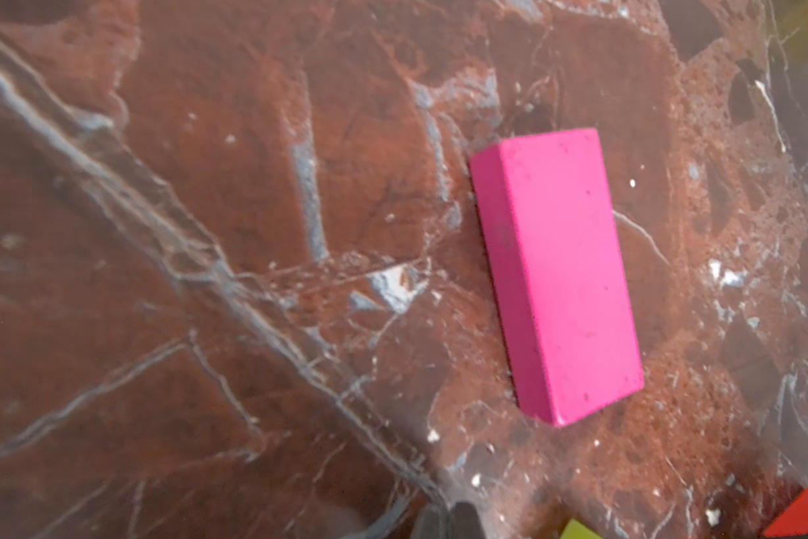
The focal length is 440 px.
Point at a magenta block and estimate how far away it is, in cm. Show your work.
Location: (541, 184)
Edge pixels: (531, 137), (587, 415)
Span in pixels = √((587 - 531)² + (415 - 137)²) = 284 px
Real span ≈ 5.9 cm
Distance = focal length × real span / span in pixels = 440 × 5.9 / 284 = 9.1 cm
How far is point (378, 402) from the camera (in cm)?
9.5
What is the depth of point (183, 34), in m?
0.08
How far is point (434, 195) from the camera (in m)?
0.10
